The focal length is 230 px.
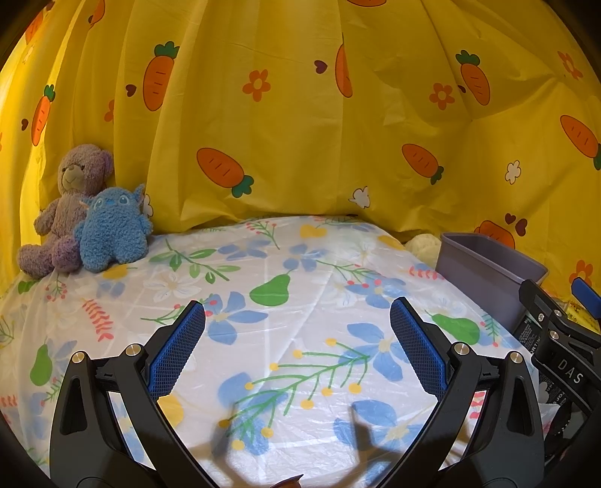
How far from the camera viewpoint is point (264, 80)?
433 mm

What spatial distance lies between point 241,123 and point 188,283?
0.382 meters

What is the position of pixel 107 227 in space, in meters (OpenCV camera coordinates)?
(-0.393, -0.025, 0.354)

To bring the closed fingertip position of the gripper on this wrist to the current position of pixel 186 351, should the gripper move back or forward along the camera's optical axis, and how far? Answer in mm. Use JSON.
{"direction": "back", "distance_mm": 46}

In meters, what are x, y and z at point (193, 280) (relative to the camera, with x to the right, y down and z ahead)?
(-0.178, 0.071, 0.359)

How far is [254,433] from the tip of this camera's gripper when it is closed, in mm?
140

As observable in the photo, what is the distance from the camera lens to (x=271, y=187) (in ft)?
1.807

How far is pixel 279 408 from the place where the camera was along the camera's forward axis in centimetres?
17.0

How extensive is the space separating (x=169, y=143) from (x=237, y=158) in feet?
0.600

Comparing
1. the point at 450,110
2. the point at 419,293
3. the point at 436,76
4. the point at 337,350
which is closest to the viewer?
the point at 337,350

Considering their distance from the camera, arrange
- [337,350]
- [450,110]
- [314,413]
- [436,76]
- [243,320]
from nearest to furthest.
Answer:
[314,413] < [337,350] < [243,320] < [436,76] < [450,110]

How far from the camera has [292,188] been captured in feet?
1.766

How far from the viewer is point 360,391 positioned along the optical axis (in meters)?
0.188

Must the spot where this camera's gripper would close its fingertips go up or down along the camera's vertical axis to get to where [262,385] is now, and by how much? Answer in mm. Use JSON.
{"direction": "down", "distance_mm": 112}

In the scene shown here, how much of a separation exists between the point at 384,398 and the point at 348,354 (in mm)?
71

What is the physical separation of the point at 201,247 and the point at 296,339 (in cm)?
30.1

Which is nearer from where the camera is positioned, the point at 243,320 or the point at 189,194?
the point at 243,320

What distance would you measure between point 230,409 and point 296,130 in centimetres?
49.5

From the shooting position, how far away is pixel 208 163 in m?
0.509

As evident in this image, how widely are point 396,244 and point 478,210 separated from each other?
0.346 m

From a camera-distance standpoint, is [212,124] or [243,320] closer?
[243,320]

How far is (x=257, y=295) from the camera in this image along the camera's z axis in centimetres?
33.5

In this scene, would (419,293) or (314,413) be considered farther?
(419,293)

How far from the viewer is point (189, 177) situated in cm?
48.1

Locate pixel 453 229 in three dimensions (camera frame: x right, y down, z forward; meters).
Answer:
(0.520, -0.033, 0.633)

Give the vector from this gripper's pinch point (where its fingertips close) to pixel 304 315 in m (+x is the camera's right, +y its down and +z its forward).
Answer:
(0.010, 0.068, 0.166)

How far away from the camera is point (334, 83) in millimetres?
387
